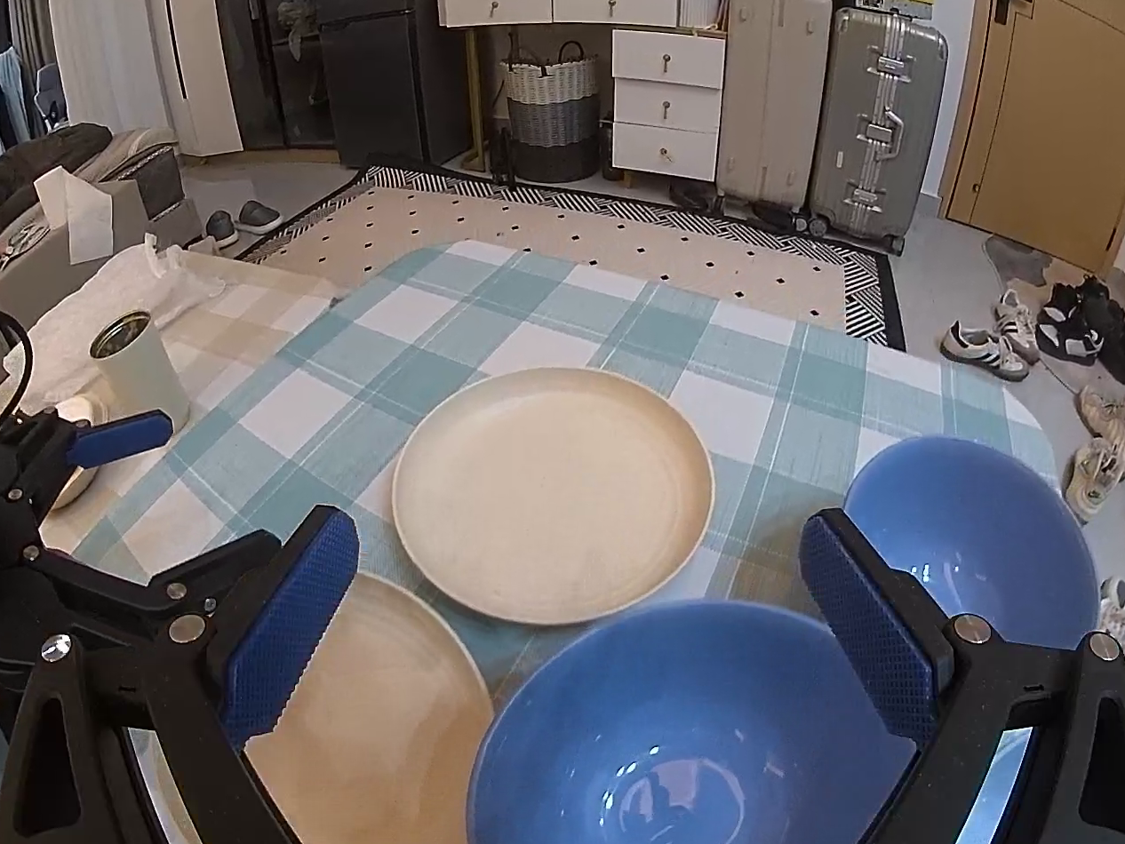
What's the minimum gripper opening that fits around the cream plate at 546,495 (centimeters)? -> 22.0 cm.
